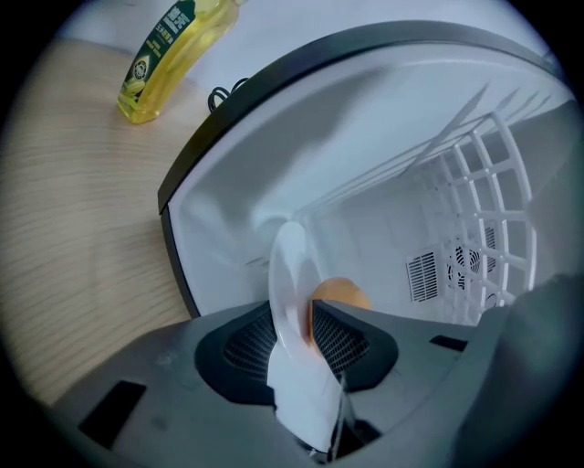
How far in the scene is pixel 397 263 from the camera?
0.19 m

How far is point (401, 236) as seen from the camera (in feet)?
0.60

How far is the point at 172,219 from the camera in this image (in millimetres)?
64

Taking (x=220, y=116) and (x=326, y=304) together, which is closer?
(x=220, y=116)

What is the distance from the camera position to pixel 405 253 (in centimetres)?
18.3

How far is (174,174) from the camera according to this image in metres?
0.06

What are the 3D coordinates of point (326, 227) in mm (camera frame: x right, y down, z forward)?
(54, -10, 229)

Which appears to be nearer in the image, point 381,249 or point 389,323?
point 389,323

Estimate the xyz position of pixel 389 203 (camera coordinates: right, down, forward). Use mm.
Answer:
(147, -45, 186)

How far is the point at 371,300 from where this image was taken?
0.688 ft

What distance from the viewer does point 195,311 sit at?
2.60 inches

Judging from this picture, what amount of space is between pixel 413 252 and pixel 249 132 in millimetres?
256

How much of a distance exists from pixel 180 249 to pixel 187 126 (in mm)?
183

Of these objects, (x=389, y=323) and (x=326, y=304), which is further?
(x=326, y=304)

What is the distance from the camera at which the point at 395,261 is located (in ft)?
0.62

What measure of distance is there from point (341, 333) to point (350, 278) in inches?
6.78

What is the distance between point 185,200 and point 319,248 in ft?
0.68
